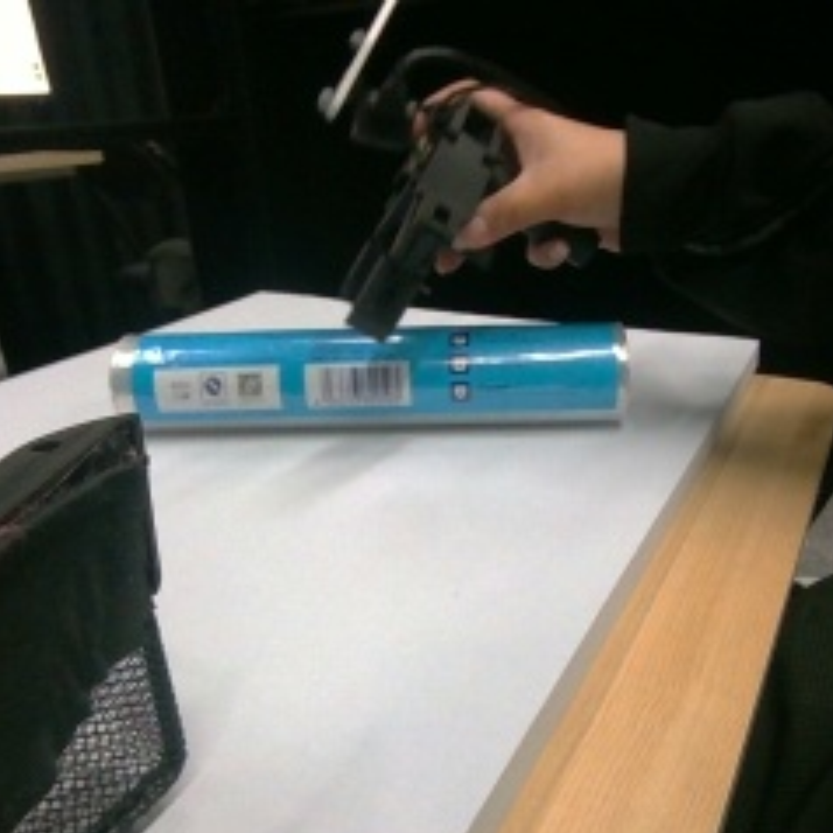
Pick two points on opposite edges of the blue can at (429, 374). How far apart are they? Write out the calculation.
Physical size ≈ 30.1 cm
Edges: (110, 379), (624, 372)
Size in the image = √((624 - 110)² + (379 - 372)²) = 514 px
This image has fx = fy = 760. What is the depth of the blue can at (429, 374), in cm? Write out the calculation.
Depth = focal length · physical size / size in the image = 760 · 30.1 / 514 = 44.5 cm
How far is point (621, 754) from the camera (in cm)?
25.5
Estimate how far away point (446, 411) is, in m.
0.446
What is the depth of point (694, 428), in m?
0.452
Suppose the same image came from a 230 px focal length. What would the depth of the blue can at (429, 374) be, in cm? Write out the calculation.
Depth = focal length · physical size / size in the image = 230 · 30.1 / 514 = 13.5 cm
